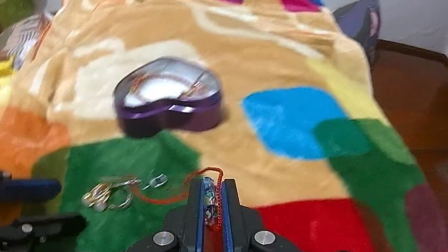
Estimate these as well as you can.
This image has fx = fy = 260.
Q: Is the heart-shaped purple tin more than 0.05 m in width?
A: Yep.
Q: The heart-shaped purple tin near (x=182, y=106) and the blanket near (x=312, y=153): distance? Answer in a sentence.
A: Measured point to point, the heart-shaped purple tin near (x=182, y=106) and the blanket near (x=312, y=153) are 0.117 m apart.
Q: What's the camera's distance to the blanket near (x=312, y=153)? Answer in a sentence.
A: The range from the camera to the blanket near (x=312, y=153) is 0.202 m.
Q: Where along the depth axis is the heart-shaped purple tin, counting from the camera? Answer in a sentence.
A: Measured from the camera, the heart-shaped purple tin is 0.220 m away.
